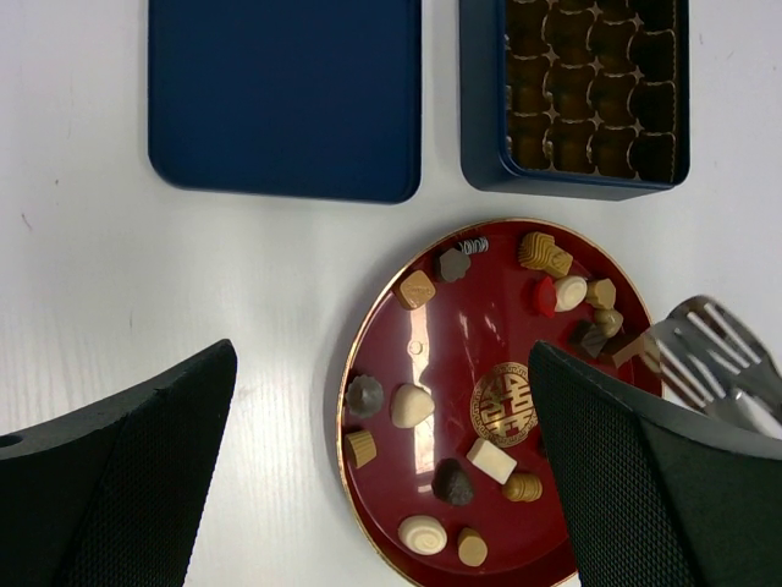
Query: Which way does the square dark-blue tin at 577,84 need to move, left or right, to be horizontally centred in the photo?
Result: Left
Query: Does steering the gripper right carry it toward the red plate at 473,335?
Result: Yes
Query: With respect to the red plate at 473,335, does the square dark-blue tin at 577,84 appear down or up in the frame?
Result: Up
Query: Which lateral direction in the image, right or left, should the blue lid be shifted to align with the gripper?
Result: Right
Query: The red plate at 473,335 remains still. In the picture, must the blue lid travel down or up to get to it?
Result: Down
